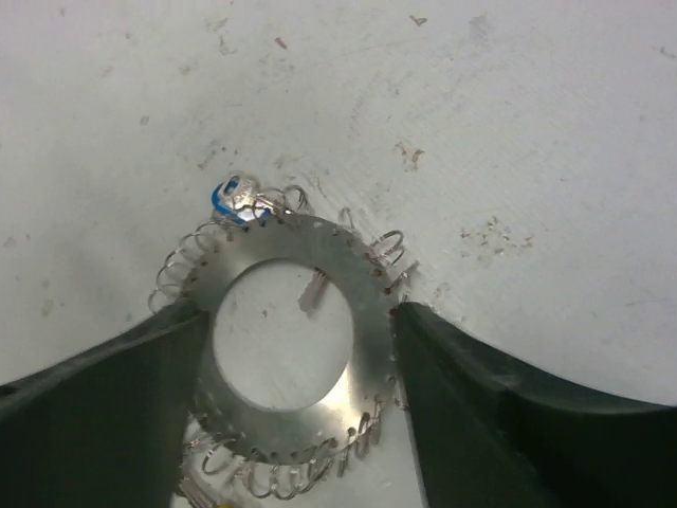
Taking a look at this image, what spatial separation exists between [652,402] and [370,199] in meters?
0.175

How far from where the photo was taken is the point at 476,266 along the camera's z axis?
26.0 cm

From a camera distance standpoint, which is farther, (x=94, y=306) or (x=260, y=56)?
(x=260, y=56)

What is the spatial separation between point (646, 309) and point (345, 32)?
24.2 centimetres

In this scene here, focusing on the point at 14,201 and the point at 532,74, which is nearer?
the point at 532,74

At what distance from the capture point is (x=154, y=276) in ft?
0.943

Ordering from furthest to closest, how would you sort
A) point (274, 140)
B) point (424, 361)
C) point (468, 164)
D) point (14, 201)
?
point (14, 201)
point (274, 140)
point (468, 164)
point (424, 361)

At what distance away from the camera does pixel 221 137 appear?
30.4cm

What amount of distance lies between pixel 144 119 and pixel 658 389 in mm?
347

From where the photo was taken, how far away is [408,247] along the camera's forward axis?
268 mm

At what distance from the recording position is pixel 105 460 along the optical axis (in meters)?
0.076

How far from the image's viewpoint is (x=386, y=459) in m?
0.243

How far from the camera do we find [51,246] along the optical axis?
0.305 m

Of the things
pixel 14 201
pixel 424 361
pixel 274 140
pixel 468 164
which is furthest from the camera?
pixel 14 201

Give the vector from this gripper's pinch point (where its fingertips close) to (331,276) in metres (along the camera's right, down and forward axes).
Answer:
(0.009, -0.005, 0.120)

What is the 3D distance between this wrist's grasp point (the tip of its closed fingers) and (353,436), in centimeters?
12.9

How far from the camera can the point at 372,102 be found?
293 mm

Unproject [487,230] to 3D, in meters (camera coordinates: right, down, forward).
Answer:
(0.083, -0.013, 0.264)

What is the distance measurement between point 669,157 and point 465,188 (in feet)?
0.351

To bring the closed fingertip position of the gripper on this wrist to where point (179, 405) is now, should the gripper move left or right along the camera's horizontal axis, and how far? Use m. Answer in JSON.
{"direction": "left", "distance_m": 0.030}

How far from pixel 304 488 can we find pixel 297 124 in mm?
217

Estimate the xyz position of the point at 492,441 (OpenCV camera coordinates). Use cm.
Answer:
(2.4, 3.0, 7.5)

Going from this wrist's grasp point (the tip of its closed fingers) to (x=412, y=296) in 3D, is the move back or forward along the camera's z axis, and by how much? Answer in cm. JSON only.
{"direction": "forward", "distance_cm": 11.2}

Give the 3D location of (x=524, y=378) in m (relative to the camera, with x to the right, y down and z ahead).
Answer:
(0.034, 0.023, 0.087)

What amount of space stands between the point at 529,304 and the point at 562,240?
39 millimetres

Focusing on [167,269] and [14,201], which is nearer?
[167,269]

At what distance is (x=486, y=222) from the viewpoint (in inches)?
10.42
